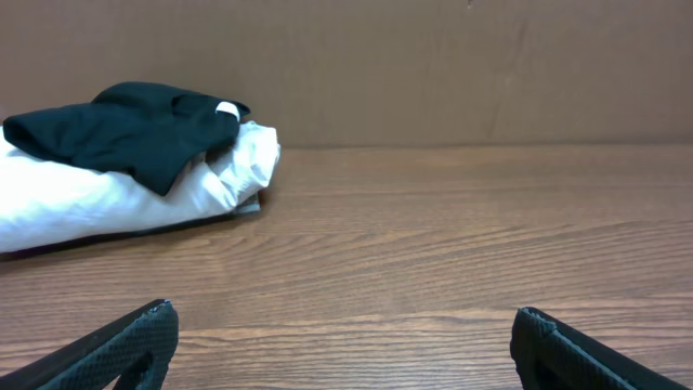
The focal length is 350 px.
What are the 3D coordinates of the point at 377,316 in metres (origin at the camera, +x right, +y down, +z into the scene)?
(0.026, 0.105, 0.307)

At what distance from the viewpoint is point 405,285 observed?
13.47 inches

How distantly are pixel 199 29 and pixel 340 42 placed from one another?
201 mm

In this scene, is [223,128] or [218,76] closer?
[223,128]

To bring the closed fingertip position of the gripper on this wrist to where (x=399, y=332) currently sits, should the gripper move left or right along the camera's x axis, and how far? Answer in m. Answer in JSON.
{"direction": "right", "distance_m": 0.044}

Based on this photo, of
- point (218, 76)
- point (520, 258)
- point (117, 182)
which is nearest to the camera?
point (117, 182)

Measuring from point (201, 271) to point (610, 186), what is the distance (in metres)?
0.584

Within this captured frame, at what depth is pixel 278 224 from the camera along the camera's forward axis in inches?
16.58

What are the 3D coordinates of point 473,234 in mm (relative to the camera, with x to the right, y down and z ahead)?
(149, 45, 417)

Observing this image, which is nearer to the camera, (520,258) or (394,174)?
(520,258)

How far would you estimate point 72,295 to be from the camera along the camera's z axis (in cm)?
31.6

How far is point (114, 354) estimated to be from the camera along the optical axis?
7.0 cm

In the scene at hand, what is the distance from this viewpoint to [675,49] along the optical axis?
0.601 metres

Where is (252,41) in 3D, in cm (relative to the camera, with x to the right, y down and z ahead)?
(-13.9, -22.6, 51.1)

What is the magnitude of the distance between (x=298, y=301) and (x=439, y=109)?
1.414 ft

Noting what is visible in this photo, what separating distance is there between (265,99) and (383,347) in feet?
1.400

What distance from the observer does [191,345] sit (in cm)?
27.6

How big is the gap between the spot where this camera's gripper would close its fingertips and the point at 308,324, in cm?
21.8

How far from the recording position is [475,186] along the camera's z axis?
1.703 ft

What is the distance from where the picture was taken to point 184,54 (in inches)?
20.14

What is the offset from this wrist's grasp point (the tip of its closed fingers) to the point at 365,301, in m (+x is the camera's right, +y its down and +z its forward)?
(0.017, 0.063, 0.227)

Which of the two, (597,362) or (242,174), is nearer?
(597,362)

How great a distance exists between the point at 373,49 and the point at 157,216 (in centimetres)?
38.2

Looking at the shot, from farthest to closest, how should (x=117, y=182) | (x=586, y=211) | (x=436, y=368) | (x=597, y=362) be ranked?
(x=586, y=211)
(x=117, y=182)
(x=436, y=368)
(x=597, y=362)

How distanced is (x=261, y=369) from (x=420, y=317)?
138 millimetres

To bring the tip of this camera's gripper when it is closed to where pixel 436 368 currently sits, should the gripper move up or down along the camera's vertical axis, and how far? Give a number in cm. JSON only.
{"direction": "down", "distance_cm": 9.8}

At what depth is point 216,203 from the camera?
0.381m
